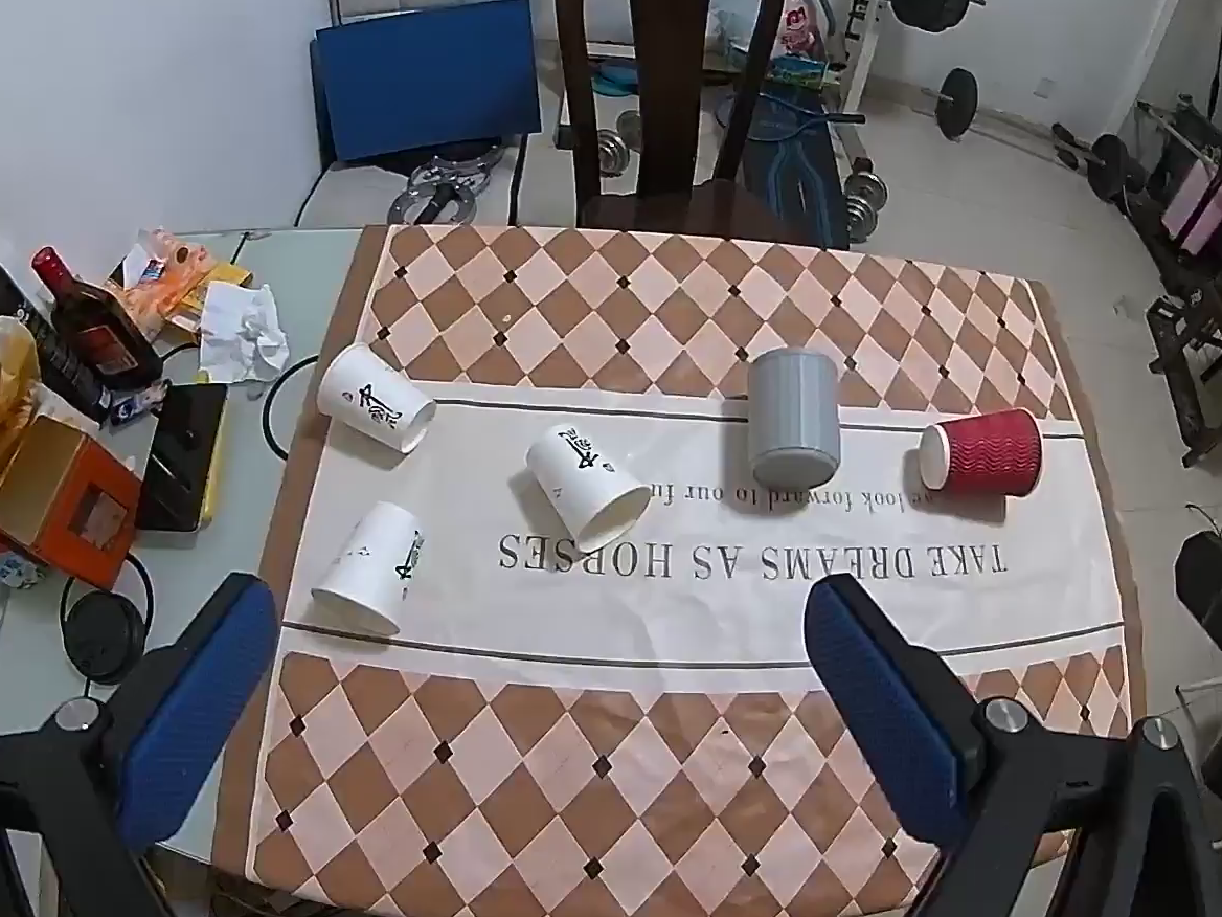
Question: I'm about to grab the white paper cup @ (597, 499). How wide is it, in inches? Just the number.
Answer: 2

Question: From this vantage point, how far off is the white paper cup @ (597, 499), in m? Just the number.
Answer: 0.48

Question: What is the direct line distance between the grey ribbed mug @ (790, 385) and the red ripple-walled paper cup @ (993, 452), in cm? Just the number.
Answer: 22

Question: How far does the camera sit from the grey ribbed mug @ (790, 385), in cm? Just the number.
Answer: 52

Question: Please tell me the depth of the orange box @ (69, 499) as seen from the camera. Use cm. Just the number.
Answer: 44

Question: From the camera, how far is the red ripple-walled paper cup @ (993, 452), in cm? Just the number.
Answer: 48

